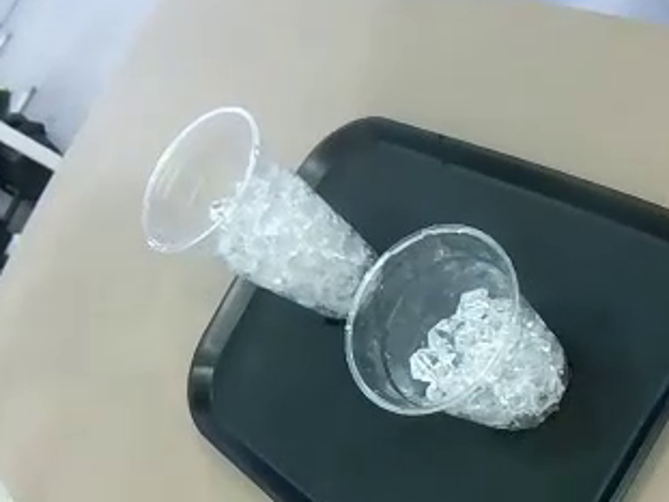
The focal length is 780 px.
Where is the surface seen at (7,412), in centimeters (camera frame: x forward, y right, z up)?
(90.9, -41.1, -19.0)

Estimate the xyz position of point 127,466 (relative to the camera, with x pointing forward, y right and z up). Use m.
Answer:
(0.672, -0.189, -0.189)

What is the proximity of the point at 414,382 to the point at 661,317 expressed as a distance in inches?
5.42

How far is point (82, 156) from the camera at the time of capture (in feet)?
3.38

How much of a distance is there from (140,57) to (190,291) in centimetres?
44.8

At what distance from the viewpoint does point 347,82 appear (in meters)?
0.68

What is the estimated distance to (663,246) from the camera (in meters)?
0.40

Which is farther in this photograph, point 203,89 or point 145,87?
point 145,87

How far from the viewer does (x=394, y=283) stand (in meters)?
0.39

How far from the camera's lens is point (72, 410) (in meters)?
0.78

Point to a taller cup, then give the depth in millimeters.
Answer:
[246, 220], 433 millimeters

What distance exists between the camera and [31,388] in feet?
2.89

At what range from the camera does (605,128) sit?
18.31 inches

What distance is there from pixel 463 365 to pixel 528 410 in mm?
52

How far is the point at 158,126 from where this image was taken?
0.89 meters

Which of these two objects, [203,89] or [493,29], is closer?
[493,29]

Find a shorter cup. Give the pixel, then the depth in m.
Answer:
(472, 352), 0.366 m

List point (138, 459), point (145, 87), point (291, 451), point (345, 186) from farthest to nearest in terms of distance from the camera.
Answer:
1. point (145, 87)
2. point (138, 459)
3. point (345, 186)
4. point (291, 451)

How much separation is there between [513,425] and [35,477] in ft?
1.97
